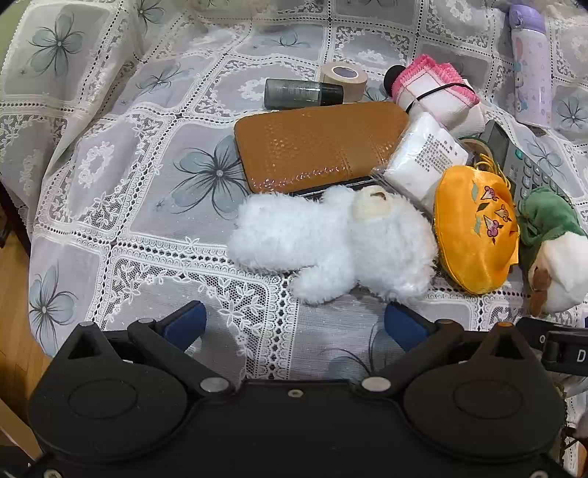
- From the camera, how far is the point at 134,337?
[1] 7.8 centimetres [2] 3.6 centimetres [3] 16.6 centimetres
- 1
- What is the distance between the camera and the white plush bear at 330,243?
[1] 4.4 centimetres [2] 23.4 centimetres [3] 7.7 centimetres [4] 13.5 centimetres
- 4
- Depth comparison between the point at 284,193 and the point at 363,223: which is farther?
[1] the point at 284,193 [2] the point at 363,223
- 1
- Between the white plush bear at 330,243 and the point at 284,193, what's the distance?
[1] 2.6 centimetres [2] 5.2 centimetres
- 2
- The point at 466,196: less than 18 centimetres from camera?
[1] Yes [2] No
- 1
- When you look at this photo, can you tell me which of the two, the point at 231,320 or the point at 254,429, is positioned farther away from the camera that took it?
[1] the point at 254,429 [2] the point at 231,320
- 2
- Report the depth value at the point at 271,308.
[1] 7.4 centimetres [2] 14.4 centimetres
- 2
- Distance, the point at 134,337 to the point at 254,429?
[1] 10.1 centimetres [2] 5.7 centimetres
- 2
